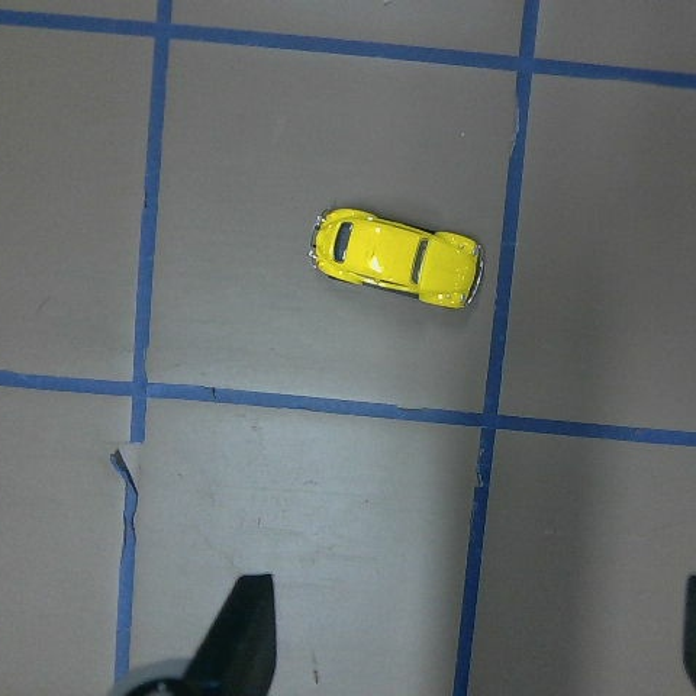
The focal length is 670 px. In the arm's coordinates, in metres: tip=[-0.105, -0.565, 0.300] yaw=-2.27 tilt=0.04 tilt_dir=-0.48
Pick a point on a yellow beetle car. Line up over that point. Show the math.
Yellow beetle car: at (358, 247)
Where the gripper would land: (445, 402)
Offset right in the image: about -0.054 m
Offset up in the image: about 0.105 m
Image right, in the arm's axes = (cos(yaw), sin(yaw)) = (cos(-2.27), sin(-2.27)) = (-0.644, -0.765)
Image up, in the arm's axes = (-sin(yaw), cos(yaw)) = (0.765, -0.644)
Move = offset right * image right + offset up * image up = -0.054 * (-0.644, -0.765) + 0.105 * (0.765, -0.644) = (0.115, -0.026) m
Goal = tip + move = (-0.105, -0.565) + (0.115, -0.026) = (0.010, -0.591) m
Distance to move = sqrt(0.115^2 + (-0.026)^2) = 0.118 m
Lined up to begin with (within 0.02 m)? 0.118 >= 0.02, so no
